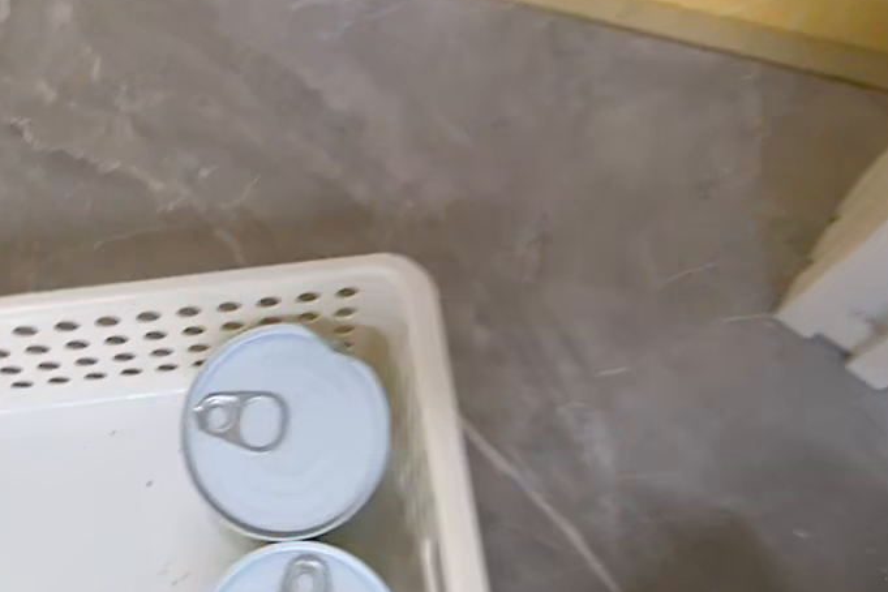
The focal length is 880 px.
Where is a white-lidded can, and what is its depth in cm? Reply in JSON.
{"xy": [290, 407], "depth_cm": 31.2}
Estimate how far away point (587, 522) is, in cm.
36.6
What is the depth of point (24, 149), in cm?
41.3
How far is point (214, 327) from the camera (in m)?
0.33
